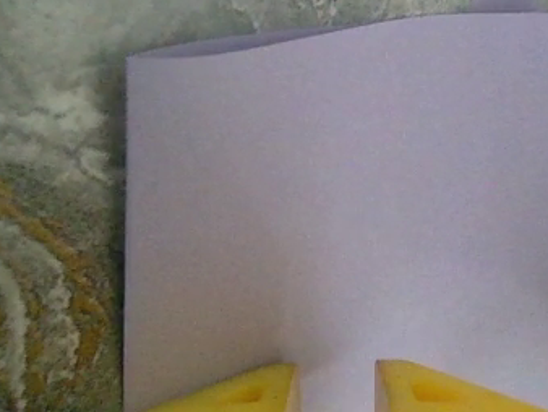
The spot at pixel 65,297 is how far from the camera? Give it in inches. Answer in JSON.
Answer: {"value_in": 2.6}
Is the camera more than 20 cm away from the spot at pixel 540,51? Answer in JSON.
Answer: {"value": false}
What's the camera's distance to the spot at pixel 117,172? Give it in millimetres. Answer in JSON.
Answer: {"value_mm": 64}
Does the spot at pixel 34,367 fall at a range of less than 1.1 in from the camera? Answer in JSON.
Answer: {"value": false}
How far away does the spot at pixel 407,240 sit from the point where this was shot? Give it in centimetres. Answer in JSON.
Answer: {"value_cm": 10.2}
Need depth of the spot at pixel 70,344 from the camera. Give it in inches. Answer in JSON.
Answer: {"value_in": 2.7}
